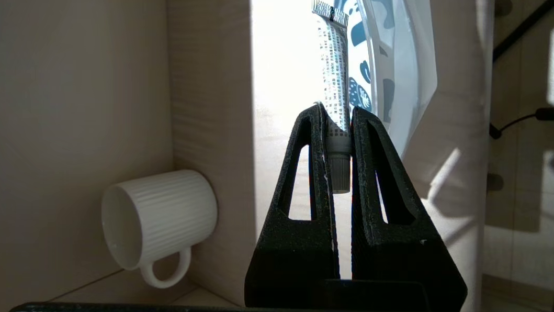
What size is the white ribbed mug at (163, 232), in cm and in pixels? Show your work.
Real size: about 12.8 cm
Edge pixels: (152, 175), (173, 284)
Apparent size = sqrt((173 - 152)^2 + (284 - 175)^2) = 111 px
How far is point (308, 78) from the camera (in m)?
0.313
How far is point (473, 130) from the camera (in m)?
0.254
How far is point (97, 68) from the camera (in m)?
0.372
